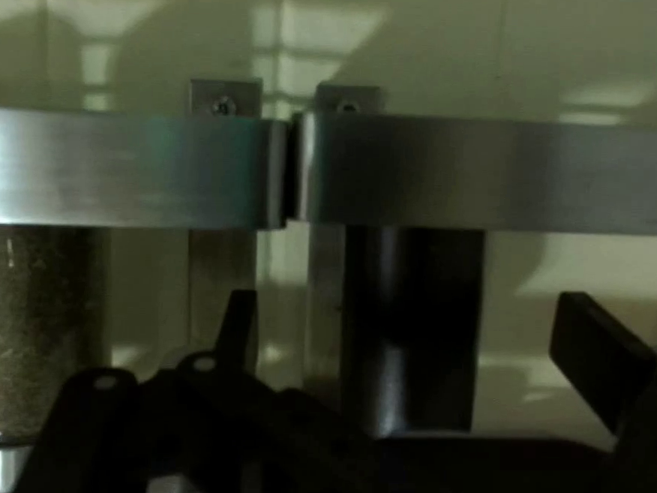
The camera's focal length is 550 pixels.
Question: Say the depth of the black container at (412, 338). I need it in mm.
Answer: Approximately 152 mm.

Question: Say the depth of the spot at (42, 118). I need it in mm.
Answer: Approximately 116 mm.

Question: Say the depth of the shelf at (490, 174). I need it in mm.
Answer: Approximately 129 mm.

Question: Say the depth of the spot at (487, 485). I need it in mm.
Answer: Approximately 86 mm.

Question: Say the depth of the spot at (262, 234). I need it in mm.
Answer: Approximately 211 mm.

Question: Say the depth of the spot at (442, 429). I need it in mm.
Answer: Approximately 158 mm.

